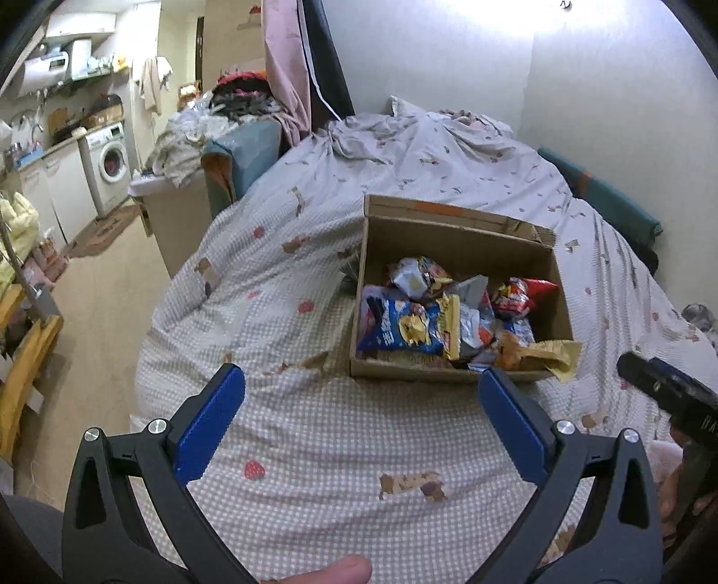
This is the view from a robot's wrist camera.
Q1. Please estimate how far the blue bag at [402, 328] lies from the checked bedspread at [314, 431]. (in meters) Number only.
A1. 0.144

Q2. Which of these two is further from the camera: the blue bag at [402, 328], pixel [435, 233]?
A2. pixel [435, 233]

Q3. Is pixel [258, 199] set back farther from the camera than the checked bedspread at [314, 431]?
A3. yes

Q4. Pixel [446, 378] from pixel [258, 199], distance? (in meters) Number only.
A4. 0.462

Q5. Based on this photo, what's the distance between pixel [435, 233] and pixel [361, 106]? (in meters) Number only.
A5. 1.419

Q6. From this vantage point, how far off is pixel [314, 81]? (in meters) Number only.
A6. 1.028

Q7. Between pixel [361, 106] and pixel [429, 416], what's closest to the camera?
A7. pixel [429, 416]

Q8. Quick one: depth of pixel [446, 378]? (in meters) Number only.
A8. 0.287

